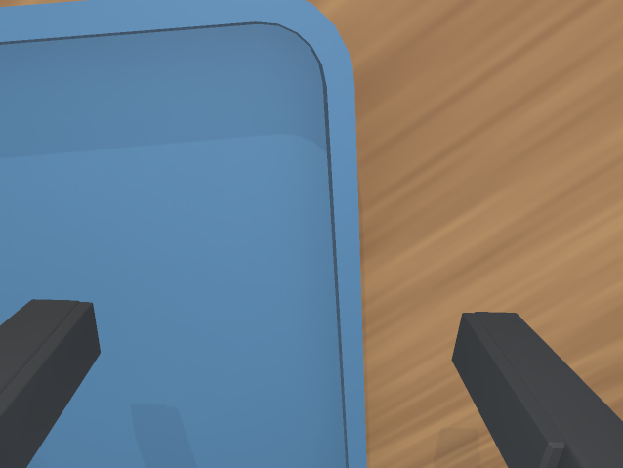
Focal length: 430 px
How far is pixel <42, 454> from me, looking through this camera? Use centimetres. 10.9 cm
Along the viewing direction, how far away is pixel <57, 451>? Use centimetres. 10.9 cm
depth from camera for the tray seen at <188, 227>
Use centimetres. 8.7 cm
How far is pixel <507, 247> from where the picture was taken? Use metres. 0.097 m
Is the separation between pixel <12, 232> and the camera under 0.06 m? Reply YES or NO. NO
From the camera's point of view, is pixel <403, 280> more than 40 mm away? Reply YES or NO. YES
